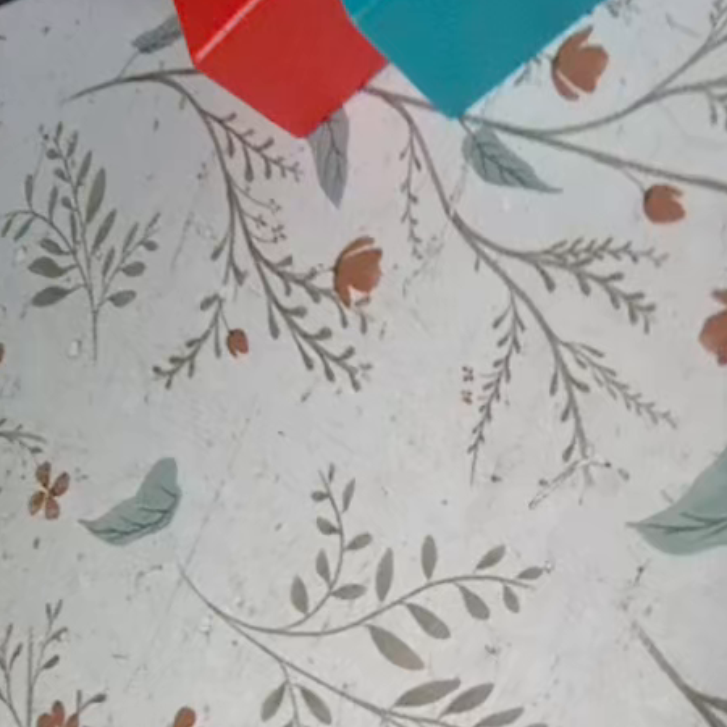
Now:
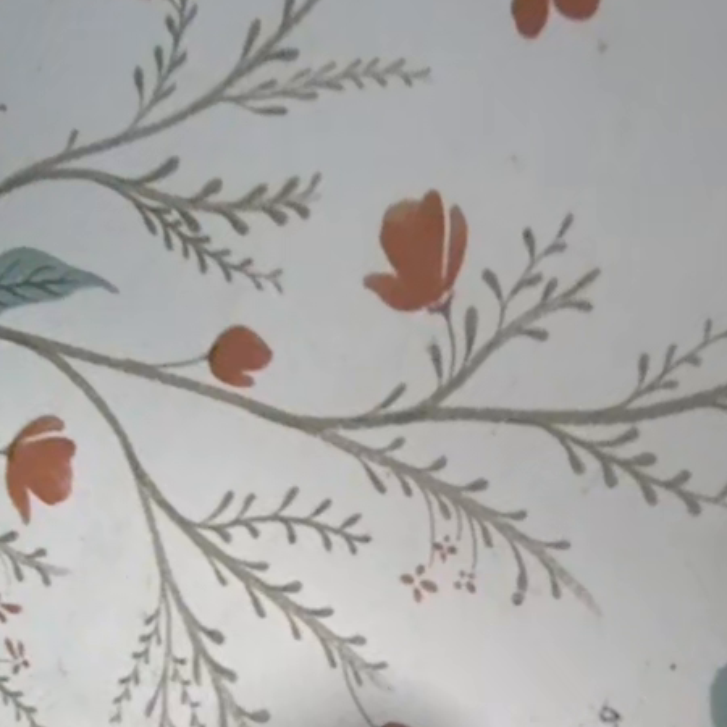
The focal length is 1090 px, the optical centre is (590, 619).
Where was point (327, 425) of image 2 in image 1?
out of view
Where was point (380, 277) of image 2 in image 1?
out of view
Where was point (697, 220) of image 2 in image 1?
out of view
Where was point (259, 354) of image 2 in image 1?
out of view
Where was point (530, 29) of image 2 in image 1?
out of view
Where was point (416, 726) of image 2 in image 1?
out of view
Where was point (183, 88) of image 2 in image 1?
out of view
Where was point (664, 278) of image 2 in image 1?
out of view
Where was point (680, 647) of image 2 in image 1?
out of view
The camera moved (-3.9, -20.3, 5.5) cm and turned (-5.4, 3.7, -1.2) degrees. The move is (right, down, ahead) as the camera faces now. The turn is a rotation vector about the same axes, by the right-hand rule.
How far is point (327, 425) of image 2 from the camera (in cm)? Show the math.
Same point in image 1: out of view, so can't triangulate
Depth ≈ 15.6 cm
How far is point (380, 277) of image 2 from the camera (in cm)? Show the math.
Same point in image 1: out of view, so can't triangulate
Depth ≈ 15.4 cm
